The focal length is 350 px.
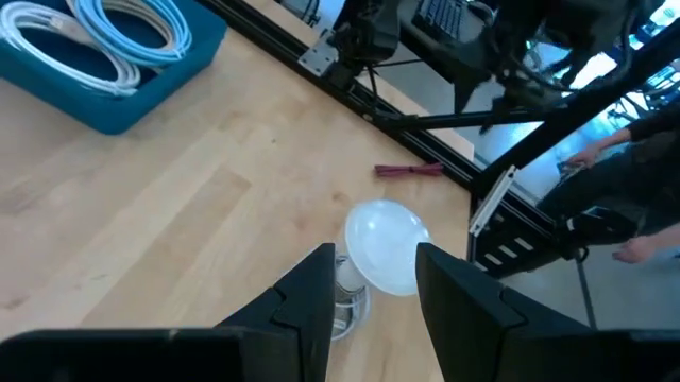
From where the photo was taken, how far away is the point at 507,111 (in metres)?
0.472

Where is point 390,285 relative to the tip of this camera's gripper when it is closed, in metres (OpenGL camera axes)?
(0.030, -0.058, -0.178)

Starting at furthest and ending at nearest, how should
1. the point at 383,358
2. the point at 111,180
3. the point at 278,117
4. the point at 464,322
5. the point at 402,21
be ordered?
1. the point at 402,21
2. the point at 278,117
3. the point at 383,358
4. the point at 111,180
5. the point at 464,322

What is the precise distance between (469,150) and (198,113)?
612 mm

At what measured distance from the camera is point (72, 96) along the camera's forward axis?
0.368m

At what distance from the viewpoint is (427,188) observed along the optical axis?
670 mm

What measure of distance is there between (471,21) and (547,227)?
2.427 ft

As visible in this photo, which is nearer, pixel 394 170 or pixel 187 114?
pixel 187 114

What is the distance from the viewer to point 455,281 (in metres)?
0.077

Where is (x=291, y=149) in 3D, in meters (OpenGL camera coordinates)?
(-0.081, 0.072, -0.548)

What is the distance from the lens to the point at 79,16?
0.412 m

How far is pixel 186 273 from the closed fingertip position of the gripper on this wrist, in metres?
0.325

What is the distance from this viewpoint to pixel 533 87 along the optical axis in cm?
41.2

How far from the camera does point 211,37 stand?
508 millimetres

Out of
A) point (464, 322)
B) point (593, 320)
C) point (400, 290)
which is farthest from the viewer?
point (593, 320)

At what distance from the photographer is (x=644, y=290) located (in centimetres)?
266.0

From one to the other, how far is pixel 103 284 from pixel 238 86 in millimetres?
361

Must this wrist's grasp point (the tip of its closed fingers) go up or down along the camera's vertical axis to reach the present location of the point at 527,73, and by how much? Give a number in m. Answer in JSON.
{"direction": "up", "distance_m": 0.163}

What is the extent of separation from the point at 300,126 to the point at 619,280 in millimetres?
3031

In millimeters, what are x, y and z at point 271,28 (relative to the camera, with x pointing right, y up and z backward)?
(-141, 330, -677)

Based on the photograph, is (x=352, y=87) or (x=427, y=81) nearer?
(x=352, y=87)

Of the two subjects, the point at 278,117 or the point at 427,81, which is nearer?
the point at 278,117

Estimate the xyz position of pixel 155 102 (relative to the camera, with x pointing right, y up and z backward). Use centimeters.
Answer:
(-25.0, 12.3, -45.5)

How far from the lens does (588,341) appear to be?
4.1 cm

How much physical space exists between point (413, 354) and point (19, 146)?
0.516 meters

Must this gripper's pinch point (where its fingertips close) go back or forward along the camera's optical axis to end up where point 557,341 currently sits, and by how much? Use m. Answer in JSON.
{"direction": "back", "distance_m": 0.063}
